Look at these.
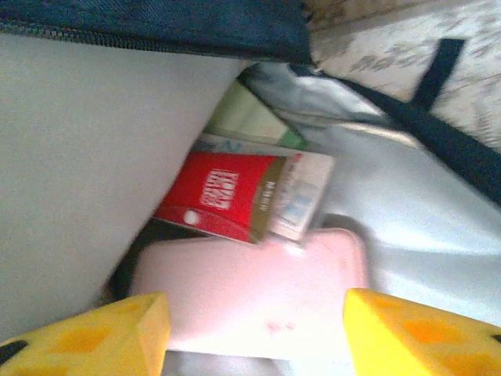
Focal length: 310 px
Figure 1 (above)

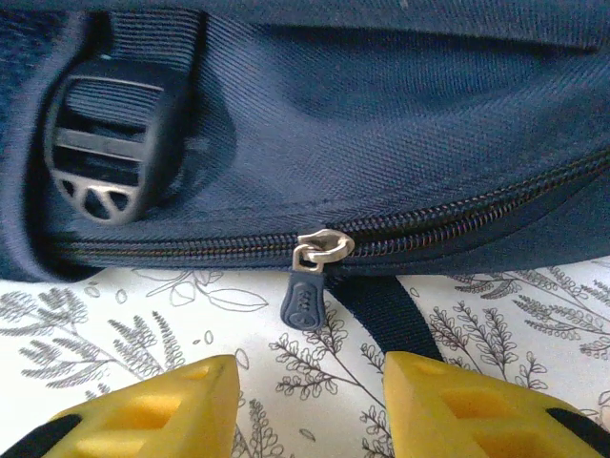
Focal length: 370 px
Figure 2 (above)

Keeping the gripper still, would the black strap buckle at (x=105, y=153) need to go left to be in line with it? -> no
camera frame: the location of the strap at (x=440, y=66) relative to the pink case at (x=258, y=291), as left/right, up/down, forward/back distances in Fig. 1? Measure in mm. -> 185mm right, then 203mm up, then 69mm forward
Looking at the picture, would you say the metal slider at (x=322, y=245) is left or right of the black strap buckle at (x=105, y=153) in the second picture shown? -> right
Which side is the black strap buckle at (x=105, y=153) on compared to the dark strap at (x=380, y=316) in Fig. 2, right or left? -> left
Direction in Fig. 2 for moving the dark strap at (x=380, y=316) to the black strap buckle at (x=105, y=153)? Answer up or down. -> up
